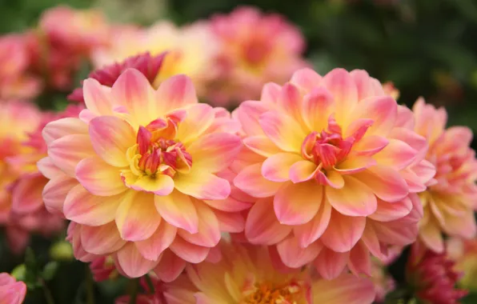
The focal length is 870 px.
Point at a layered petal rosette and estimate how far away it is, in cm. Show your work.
Position in the image: (142, 174)
Endpoints: (91, 78), (182, 269)
Size in pixels = sqrt((182 - 91)**2 + (269 - 78)**2) = 212 px
Real size ~ 10.0 cm
Depth = focal length * real size / size in pixels = 870 * 10.0 / 212 = 41.0 cm
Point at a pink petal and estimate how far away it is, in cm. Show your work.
Position in the image: (90, 207)
Endpoints: (64, 204), (115, 210)
Size in pixels = sqrt((115 - 64)**2 + (210 - 204)**2) = 51 px
Real size ~ 2.4 cm
Depth = focal length * real size / size in pixels = 870 * 2.4 / 51 = 40.9 cm
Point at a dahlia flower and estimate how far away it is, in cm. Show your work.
Position in the image: (330, 171)
Endpoints: (297, 72), (367, 274)
Size in pixels = sqrt((367 - 297)**2 + (274 - 72)**2) = 214 px
Real size ~ 10.4 cm
Depth = focal length * real size / size in pixels = 870 * 10.4 / 214 = 42.3 cm
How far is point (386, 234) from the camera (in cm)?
42.6
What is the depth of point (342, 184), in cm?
42.2
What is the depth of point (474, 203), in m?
0.498
